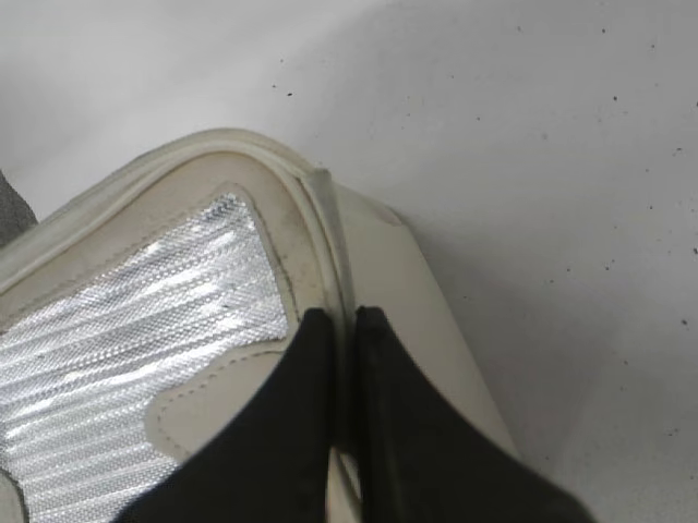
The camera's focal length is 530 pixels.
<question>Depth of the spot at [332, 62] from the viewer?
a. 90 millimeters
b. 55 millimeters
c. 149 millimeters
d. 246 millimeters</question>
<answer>d</answer>
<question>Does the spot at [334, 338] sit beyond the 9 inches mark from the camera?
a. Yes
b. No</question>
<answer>b</answer>
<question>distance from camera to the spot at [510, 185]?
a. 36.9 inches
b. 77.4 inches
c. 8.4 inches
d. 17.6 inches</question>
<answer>c</answer>
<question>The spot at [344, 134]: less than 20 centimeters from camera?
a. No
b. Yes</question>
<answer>a</answer>
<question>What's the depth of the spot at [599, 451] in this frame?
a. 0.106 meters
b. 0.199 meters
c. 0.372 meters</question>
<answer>b</answer>
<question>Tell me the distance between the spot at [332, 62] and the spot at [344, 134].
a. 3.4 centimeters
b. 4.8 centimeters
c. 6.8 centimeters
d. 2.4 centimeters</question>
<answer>a</answer>
